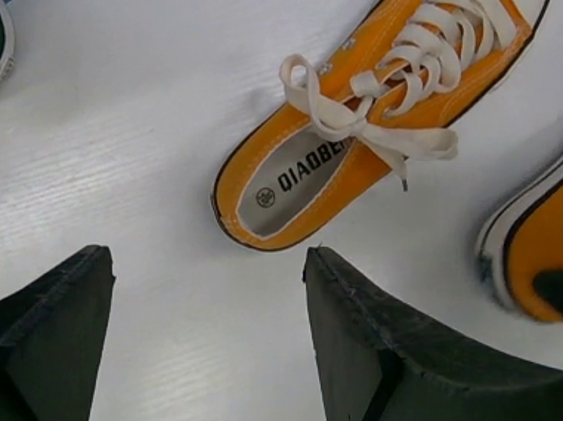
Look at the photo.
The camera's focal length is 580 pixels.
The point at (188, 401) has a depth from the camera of 348 mm.
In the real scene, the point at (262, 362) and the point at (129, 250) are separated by 105 mm, point to point.
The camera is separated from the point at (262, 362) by 354 mm.
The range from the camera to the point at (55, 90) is 326 mm.
